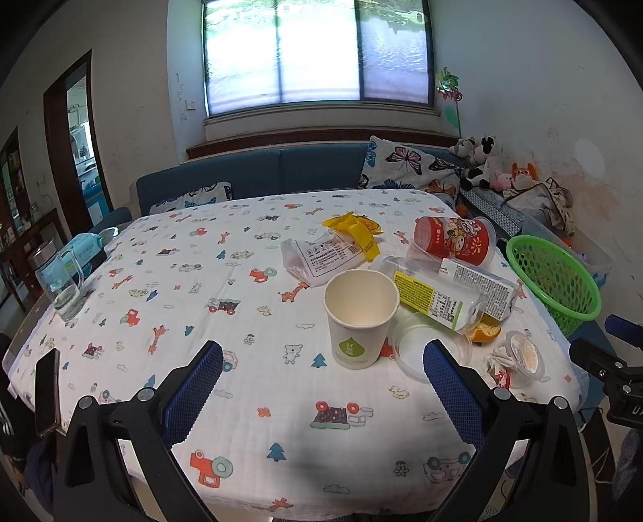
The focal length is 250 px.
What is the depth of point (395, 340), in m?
0.265
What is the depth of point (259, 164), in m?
1.297
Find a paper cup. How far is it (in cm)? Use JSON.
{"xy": [360, 300], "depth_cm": 24.5}
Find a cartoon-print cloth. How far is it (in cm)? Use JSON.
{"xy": [293, 434], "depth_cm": 18.6}
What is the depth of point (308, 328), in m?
0.290
